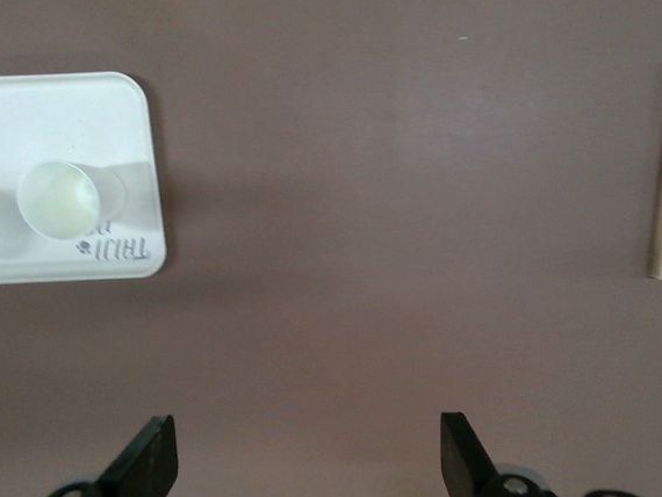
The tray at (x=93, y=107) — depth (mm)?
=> 485
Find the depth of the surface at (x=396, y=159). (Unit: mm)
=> 496
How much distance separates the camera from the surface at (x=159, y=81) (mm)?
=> 482
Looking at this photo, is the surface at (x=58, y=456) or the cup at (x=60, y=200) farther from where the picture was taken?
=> surface at (x=58, y=456)
